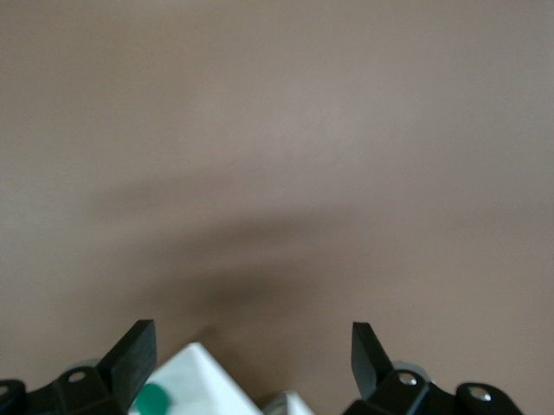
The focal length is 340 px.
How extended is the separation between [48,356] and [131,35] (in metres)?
0.41

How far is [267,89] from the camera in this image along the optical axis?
15.23 inches

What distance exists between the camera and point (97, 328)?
41.5 centimetres

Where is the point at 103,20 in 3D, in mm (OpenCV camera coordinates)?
(-203, -218, 382)

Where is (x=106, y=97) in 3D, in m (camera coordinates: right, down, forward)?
(-0.202, -0.131, 0.390)

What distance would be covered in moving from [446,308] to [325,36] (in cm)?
35.5

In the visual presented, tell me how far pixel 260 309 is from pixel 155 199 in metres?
0.18

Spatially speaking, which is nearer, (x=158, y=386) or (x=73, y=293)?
(x=158, y=386)

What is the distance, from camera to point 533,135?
1.271 feet

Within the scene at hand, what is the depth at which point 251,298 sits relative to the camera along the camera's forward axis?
0.41m

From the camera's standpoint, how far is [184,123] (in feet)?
1.28

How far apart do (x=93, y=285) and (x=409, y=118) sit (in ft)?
1.41

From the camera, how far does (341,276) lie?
1.333ft

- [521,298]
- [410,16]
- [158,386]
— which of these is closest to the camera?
[158,386]

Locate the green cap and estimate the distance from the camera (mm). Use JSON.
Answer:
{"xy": [154, 399], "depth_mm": 335}

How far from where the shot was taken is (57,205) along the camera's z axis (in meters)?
0.40

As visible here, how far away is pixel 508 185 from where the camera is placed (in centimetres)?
39.3
